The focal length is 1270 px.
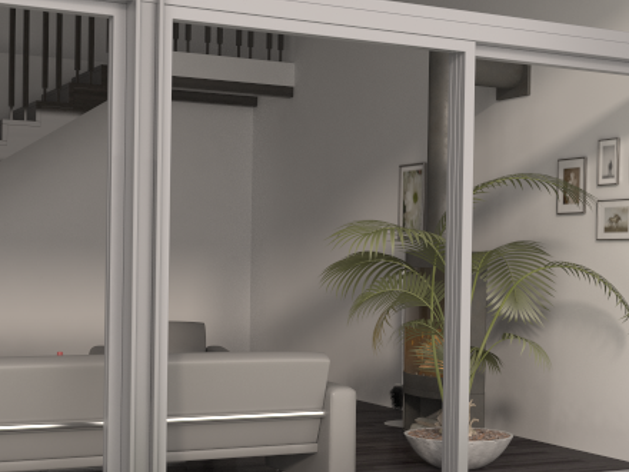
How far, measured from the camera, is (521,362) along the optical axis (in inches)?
332

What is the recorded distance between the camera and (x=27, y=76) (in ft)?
35.8

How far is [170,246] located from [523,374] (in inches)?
197

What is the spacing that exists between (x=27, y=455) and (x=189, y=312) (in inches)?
268

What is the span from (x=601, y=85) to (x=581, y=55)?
1.44m

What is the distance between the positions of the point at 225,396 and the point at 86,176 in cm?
644

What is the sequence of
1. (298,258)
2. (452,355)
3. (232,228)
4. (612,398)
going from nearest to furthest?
(452,355)
(612,398)
(298,258)
(232,228)

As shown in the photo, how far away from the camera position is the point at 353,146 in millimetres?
10773

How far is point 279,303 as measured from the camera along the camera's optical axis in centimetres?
1213

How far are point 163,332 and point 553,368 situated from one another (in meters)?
3.50

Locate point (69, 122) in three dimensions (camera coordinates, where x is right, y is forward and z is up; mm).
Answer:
(-2277, 12062, 1056)

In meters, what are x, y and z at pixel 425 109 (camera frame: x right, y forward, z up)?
(0.85, 9.68, 0.97)

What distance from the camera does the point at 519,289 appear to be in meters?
7.97

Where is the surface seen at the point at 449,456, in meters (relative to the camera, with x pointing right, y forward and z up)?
(0.65, 6.05, -1.07)

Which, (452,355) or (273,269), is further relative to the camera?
(273,269)

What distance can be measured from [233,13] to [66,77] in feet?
22.4

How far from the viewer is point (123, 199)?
5388 millimetres

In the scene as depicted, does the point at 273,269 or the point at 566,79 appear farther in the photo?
the point at 273,269

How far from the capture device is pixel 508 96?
28.2 feet

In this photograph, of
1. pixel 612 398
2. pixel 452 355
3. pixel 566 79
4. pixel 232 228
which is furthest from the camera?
pixel 232 228

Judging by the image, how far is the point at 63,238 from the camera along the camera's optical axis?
12.0 meters

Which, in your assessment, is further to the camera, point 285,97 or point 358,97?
point 285,97

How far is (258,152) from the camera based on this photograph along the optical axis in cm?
1269
